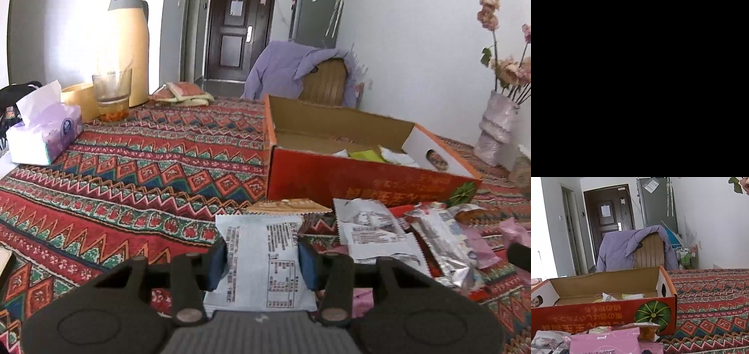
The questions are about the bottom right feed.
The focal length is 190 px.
What's the depth to the spot at pixel [621, 273] in centimeters? Round it. about 50 cm
What is the direct line distance between the box near [590, 313] and the spot at pixel [686, 340] in centimeters? Round it. about 16 cm
Quick one: the spot at pixel [571, 241] nearer the lens than the box near [590, 313]? Yes or no? no
closer to camera: the spot at pixel [632, 189] or the spot at pixel [533, 294]? the spot at pixel [533, 294]
Ranking the spot at pixel [637, 271] and the spot at pixel [686, 340] by distance from the camera, which comes out farther? the spot at pixel [637, 271]
